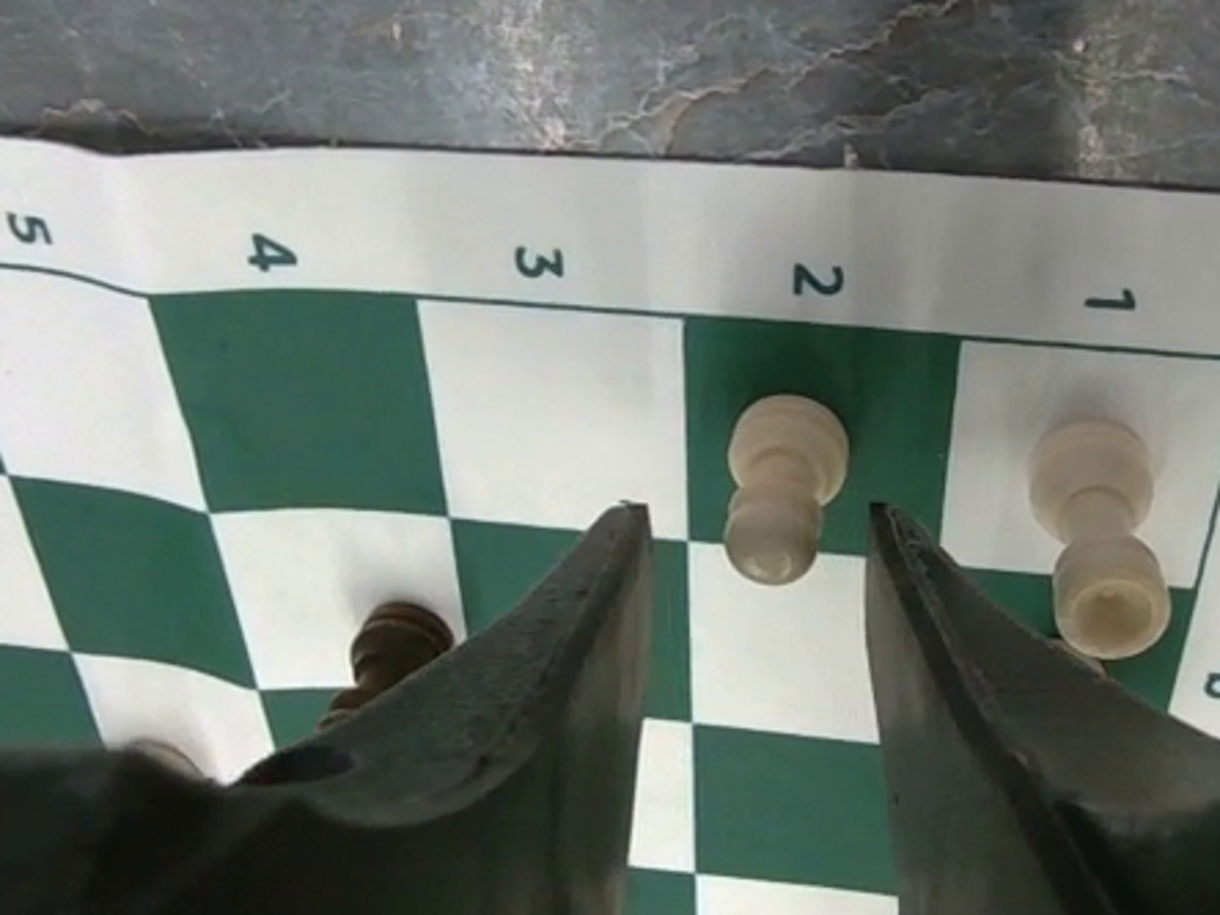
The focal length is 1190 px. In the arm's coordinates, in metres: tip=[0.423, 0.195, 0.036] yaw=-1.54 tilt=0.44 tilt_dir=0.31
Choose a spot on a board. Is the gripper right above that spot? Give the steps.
Board: pixel (141, 408)
Spot straight below the gripper: (756, 535)
Offset right in the picture ~ -0.096 m
Offset up in the picture ~ 0.003 m
Picture right, in the arm's axes = (cos(yaw), sin(yaw)) = (cos(-1.54), sin(-1.54)) = (0.031, -1.000)
Picture up, in the arm's axes = (-sin(yaw), cos(yaw)) = (1.000, 0.031)
Move = offset right * picture right + offset up * picture up = -0.096 * (0.031, -1.000) + 0.003 * (1.000, 0.031) = (0.000, 0.096) m
New position = tip + move = (0.423, 0.195) + (0.000, 0.096) = (0.423, 0.291) m
Distance to move = sqrt(0.000**2 + 0.096**2) = 0.096 m
Lined up (within 0.02 m)? 0.096 >= 0.02, so no
